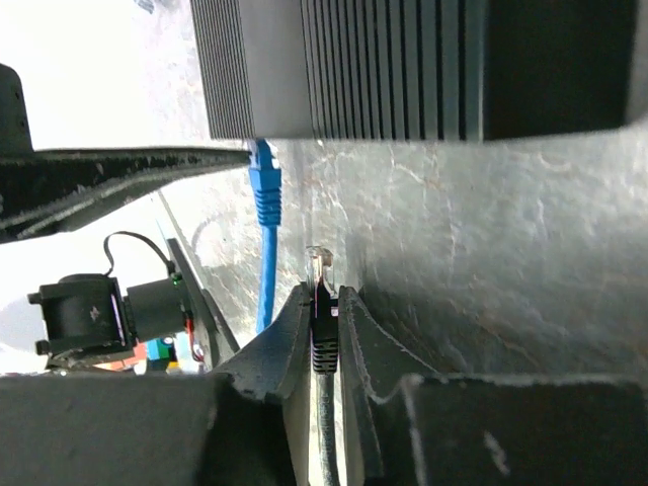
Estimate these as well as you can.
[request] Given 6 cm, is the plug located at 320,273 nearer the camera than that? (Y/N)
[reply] N
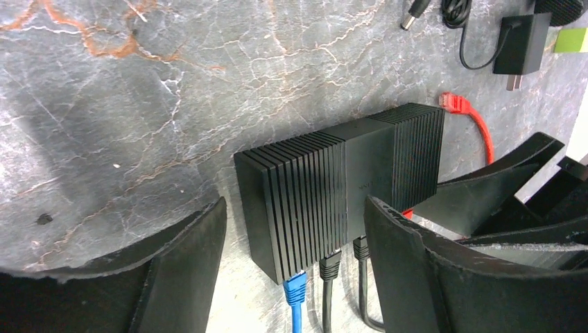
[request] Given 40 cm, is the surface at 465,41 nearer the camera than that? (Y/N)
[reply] Y
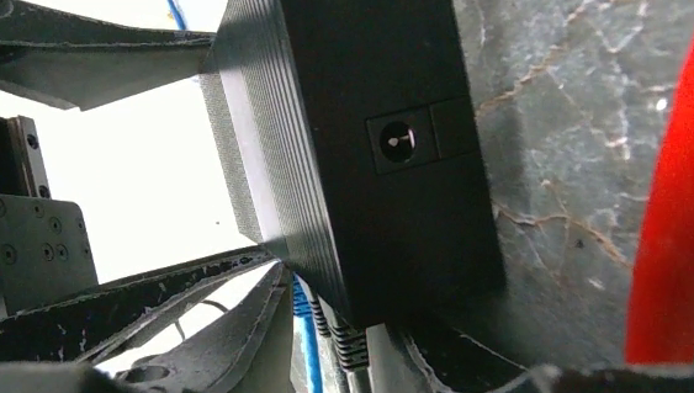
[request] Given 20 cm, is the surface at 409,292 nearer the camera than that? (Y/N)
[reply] Y
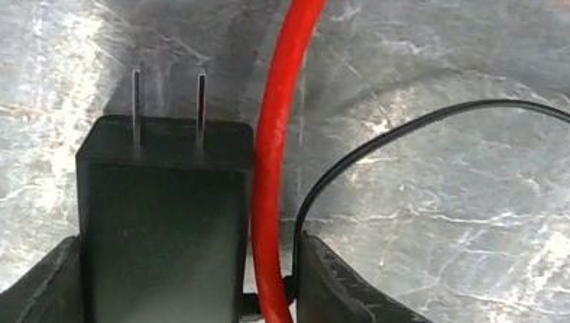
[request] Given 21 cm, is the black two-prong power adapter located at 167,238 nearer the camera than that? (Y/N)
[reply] Y
